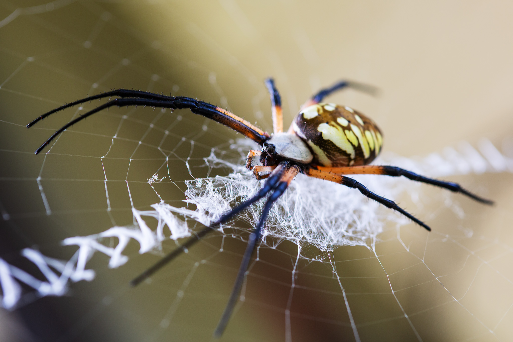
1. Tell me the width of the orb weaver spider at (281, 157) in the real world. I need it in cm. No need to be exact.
4 cm
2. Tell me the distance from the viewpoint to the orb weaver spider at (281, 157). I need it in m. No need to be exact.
0.05 m
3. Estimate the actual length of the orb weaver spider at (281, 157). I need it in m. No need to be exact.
0.07 m
